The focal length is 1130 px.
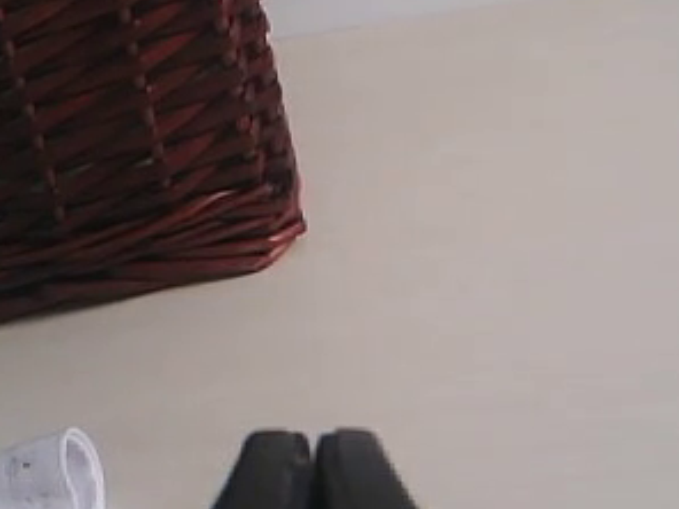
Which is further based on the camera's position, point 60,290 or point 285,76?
point 285,76

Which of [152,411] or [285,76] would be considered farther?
[285,76]

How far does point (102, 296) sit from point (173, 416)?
0.288 feet

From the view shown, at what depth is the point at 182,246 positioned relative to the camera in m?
0.475

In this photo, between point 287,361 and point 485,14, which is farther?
point 485,14

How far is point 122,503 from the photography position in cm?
38.6

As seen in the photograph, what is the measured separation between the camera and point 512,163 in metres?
0.521

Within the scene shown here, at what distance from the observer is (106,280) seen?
478 millimetres

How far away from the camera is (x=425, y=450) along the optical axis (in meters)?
0.384

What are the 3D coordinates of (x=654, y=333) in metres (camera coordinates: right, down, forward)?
(0.113, 0.028, 0.412)

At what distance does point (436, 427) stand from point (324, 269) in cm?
10.8

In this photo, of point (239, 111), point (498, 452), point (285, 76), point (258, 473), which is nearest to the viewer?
point (258, 473)

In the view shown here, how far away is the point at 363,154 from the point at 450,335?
147mm

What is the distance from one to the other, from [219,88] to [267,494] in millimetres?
353

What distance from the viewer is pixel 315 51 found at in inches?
25.84

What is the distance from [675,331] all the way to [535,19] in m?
0.279

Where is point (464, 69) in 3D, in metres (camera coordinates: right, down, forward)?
(0.067, -0.099, 0.605)

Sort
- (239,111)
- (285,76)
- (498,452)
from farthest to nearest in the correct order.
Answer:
(285,76) → (239,111) → (498,452)

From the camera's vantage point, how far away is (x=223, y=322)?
460 millimetres

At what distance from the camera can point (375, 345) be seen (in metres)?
0.432

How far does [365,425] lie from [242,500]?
0.302 m

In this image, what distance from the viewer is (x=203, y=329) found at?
0.458 meters

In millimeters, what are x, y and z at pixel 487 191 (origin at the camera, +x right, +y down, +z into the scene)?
(66, -28, 505)
